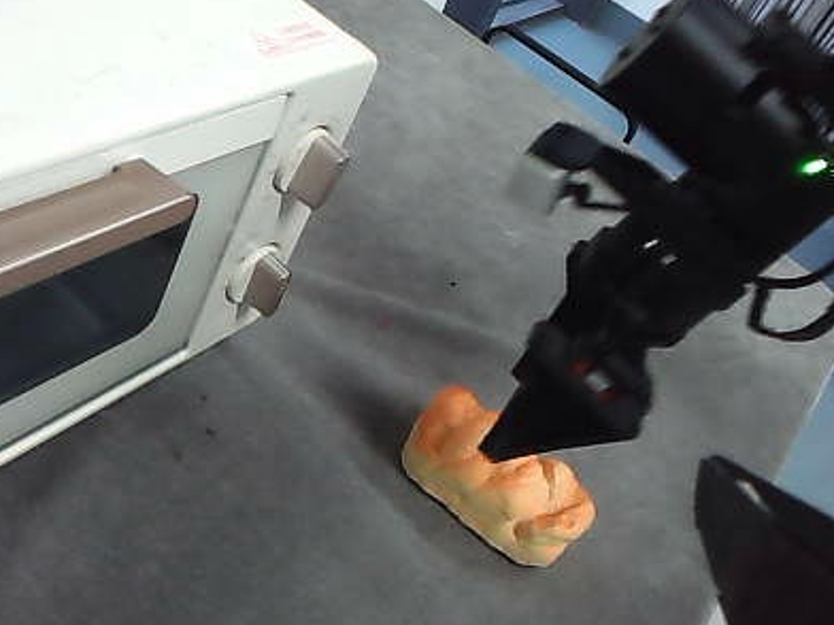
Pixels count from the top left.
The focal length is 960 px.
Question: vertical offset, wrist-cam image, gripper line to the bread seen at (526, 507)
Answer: down: 0.223 m

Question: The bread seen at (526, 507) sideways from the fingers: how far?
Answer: right: 0.094 m

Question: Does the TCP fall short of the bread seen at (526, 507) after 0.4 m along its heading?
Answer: no

